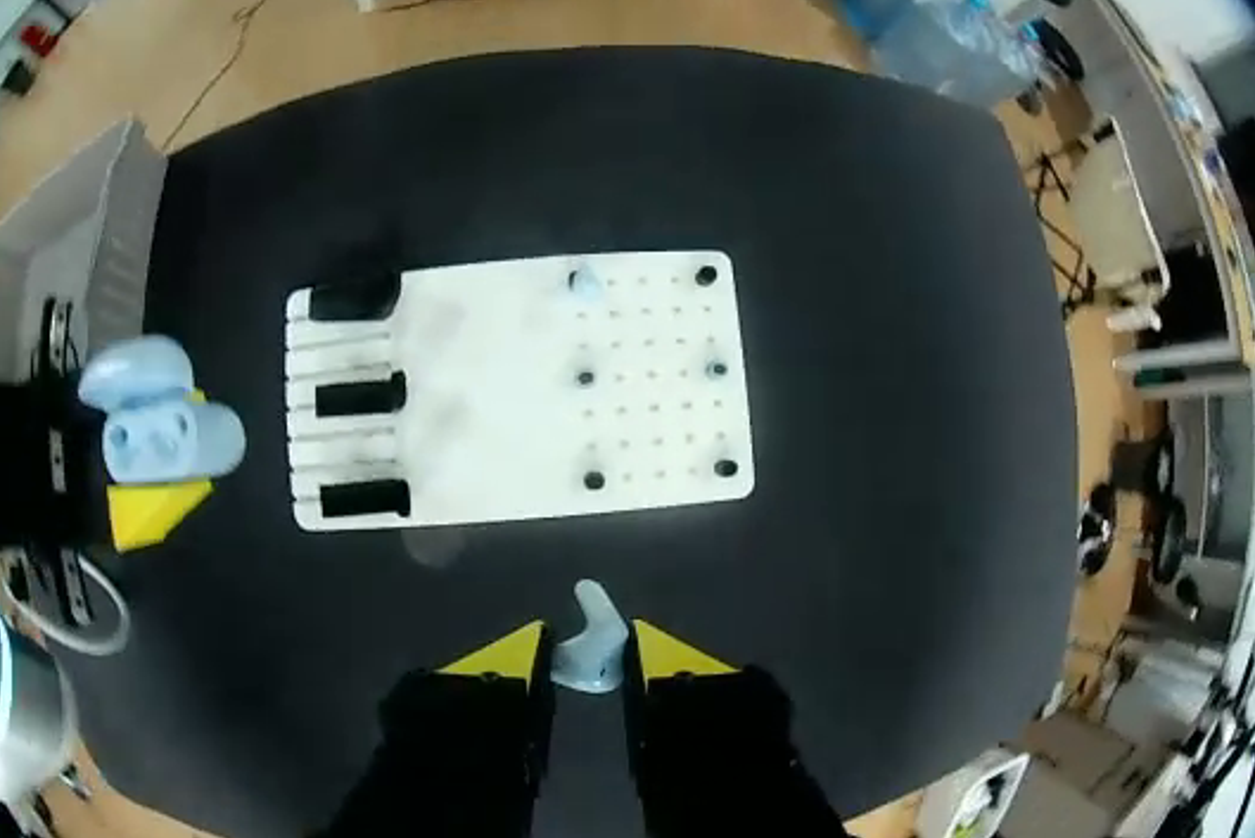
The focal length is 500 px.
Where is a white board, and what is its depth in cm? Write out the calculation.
Position in the image: (546, 381)
Endpoints: (504, 263), (526, 518)
Size in pixels = √((526 - 504)² + (518 - 263)²) = 256 px
Physical size ≈ 15.7 cm
Distance from the camera = focal length · physical size / size in pixels = 500 · 15.7 / 256 = 30.7 cm
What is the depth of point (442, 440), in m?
0.290
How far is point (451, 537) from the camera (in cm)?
29.7
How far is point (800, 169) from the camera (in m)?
0.312
